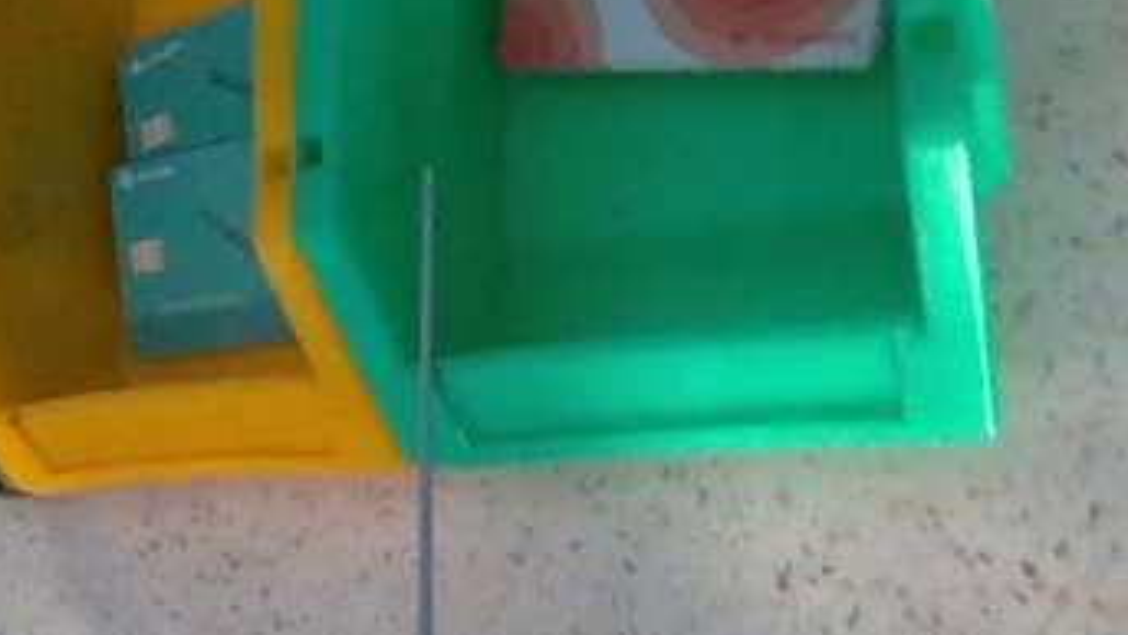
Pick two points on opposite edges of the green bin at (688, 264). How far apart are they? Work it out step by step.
True span ≈ 12.5 cm
Edges: (300, 60), (998, 60)
Span in pixels = 998 - 300 = 698 px
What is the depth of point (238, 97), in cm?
34.6
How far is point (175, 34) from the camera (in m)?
0.36
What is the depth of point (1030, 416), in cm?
25.4
